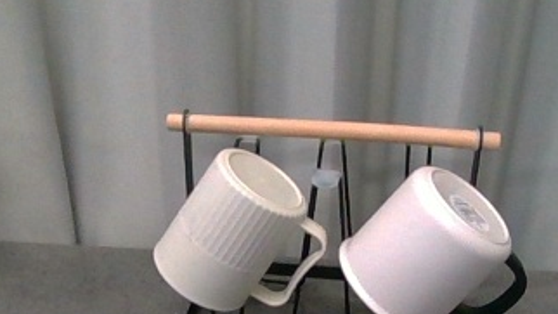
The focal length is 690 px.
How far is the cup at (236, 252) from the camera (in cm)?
50.7
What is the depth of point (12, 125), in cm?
64.3
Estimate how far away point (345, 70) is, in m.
0.608
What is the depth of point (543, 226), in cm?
67.9
